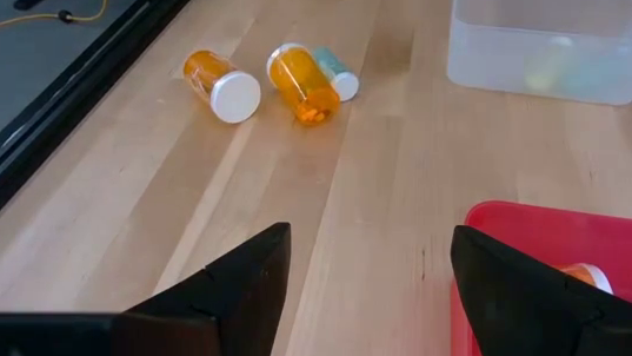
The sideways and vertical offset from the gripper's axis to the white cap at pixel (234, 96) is 100 millimetres left and 10 millimetres up.
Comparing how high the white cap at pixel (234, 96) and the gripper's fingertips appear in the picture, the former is higher.
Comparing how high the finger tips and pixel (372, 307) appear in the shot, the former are higher.
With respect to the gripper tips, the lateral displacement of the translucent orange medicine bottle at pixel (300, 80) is 44 millimetres left.
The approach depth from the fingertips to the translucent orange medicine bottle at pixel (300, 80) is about 242 millimetres.
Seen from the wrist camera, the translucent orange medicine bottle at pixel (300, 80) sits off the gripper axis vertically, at 21 millimetres up.
